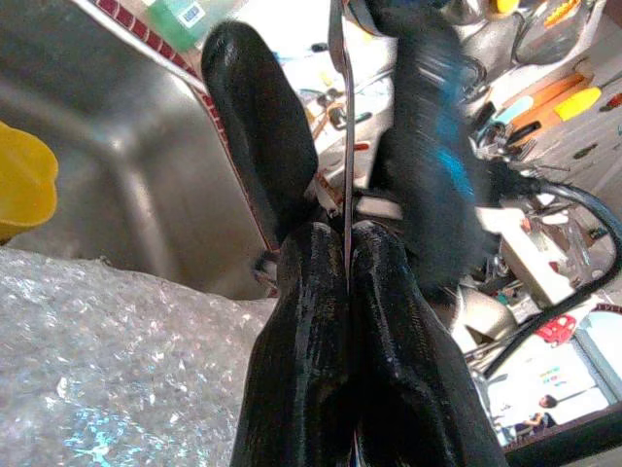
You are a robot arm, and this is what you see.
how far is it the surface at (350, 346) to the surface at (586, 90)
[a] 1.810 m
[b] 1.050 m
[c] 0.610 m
b
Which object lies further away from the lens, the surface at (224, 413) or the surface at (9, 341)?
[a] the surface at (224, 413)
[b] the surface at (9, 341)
a
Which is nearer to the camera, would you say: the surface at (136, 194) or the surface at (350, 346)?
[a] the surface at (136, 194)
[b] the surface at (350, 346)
b
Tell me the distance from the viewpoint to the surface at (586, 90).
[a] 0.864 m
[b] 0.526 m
a
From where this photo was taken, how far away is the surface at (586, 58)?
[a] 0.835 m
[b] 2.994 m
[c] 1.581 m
a
